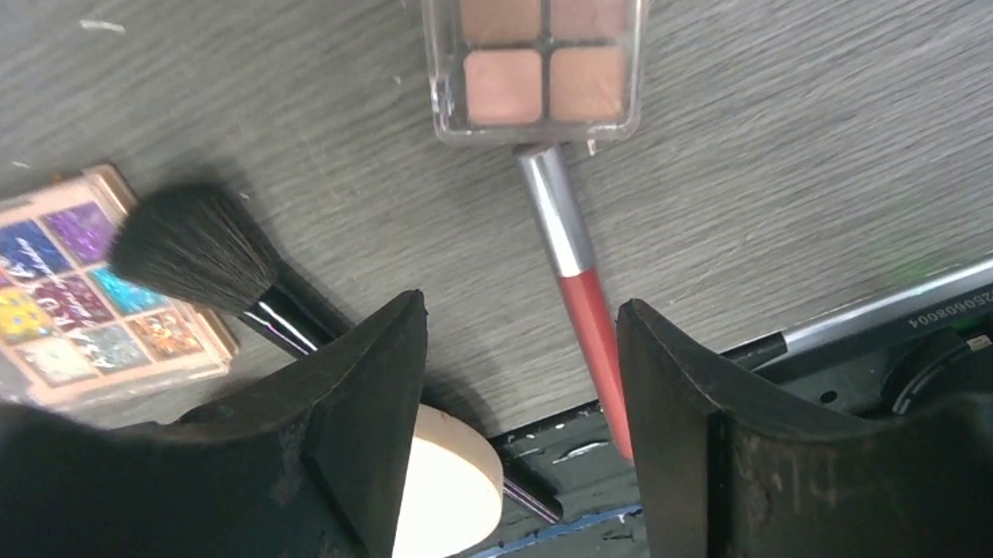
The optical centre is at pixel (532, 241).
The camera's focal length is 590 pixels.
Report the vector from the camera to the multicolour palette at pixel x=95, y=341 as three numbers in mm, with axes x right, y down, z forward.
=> (-135, 31, 179)
